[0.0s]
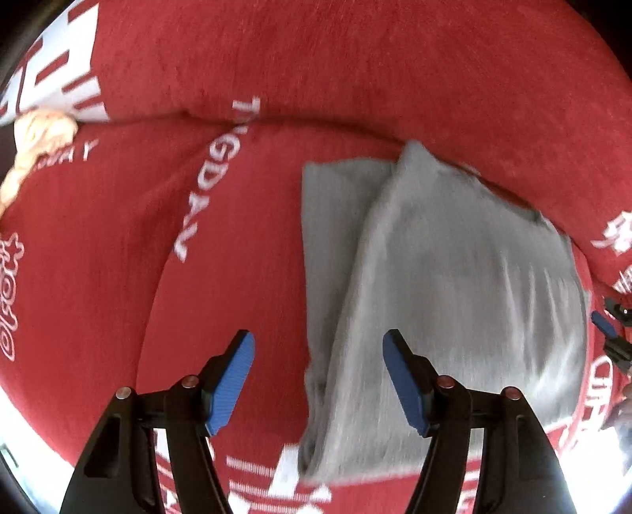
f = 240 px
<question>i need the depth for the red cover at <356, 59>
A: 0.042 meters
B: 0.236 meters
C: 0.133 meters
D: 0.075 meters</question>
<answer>C</answer>
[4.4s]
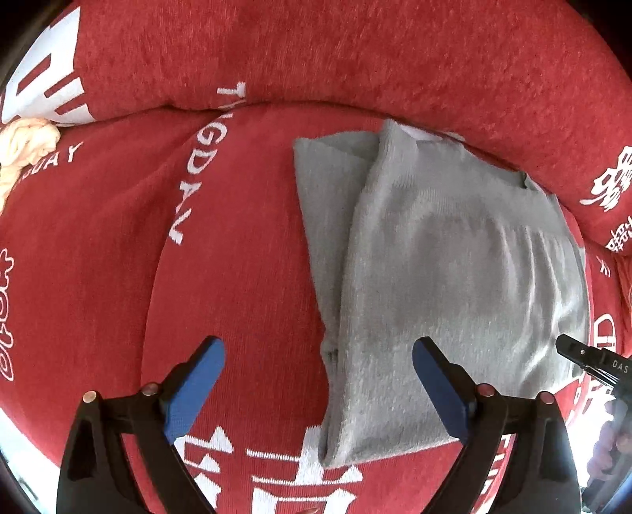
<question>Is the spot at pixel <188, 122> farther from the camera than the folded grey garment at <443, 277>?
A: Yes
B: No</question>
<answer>A</answer>
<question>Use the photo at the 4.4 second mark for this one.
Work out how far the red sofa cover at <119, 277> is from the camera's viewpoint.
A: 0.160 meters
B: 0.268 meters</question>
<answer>A</answer>
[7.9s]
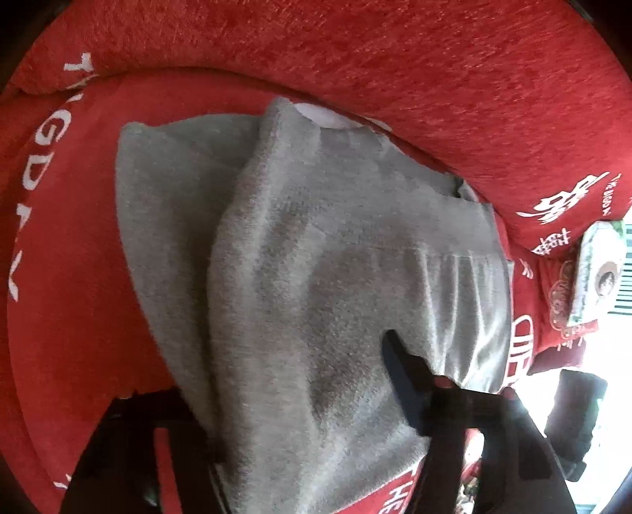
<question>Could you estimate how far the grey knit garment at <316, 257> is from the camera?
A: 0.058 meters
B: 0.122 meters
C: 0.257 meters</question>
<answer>B</answer>
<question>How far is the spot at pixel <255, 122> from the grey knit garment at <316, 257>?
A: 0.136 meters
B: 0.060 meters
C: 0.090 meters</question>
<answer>C</answer>
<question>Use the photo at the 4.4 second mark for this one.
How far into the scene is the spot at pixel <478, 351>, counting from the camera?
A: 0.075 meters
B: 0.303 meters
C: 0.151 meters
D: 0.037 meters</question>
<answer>C</answer>
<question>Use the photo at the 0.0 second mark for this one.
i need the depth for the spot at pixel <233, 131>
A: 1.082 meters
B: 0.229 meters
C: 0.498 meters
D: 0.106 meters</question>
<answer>B</answer>
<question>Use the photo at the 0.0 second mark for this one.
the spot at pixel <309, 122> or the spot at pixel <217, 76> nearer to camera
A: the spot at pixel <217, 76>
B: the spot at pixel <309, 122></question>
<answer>A</answer>
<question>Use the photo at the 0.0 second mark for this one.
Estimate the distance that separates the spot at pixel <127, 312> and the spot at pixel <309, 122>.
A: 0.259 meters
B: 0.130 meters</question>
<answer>A</answer>
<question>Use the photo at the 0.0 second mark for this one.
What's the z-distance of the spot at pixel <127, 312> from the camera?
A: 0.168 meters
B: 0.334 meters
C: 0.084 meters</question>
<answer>A</answer>
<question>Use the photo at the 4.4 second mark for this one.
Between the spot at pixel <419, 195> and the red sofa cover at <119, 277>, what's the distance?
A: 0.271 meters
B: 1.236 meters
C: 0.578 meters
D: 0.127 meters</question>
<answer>A</answer>
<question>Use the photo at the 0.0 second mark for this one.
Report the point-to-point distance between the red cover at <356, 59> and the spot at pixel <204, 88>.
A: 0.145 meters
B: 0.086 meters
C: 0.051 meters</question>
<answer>A</answer>
